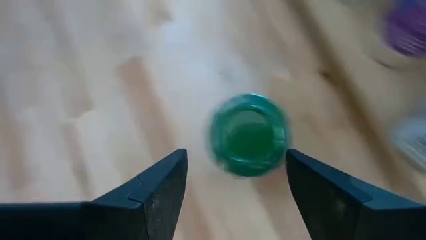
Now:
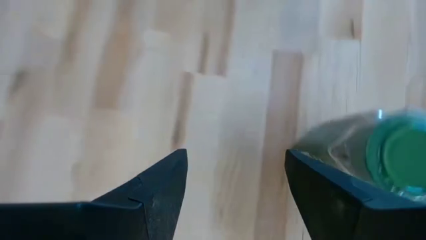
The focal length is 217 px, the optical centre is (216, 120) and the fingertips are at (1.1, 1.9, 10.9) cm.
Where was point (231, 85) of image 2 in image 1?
[105, 115]
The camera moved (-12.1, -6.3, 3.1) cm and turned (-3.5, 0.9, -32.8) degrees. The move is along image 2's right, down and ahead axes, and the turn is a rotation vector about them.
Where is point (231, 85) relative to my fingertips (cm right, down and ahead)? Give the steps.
In image 1: (105, 115)
Lens distortion: small
Corrected for the turn = (105, 115) rotated by (3.5, -0.9, 32.8) degrees = (124, 41)
Disparity in x = 124 - 231 = -107 px
Pixels from centre = 124 - 216 = -92 px
Depth = (focal length × move right - pixels from centre × move ahead) / disparity = (217 × (-12.1) - (-92) × 3.1) / (-107) = (-2625.7 - (-285.2)) / (-107) = -2340.5 / (-107) = 21.9 cm
Right of the camera = (x - centre x) × depth / focal length = (231 - 216) × 21.9 / 217 = 1.5 cm
Down from the camera = (y - centre y) × depth / focal length = (85 - 120) × 21.9 / 217 = -3.5 cm
From the fingertips = (right, down, depth) - fingertips = (1.5, -3.5, 21.9) - (1.1, 1.9, 10.9) = (0.4, -5.4, 11.0) cm
Would closing now pinch that exact spot? no
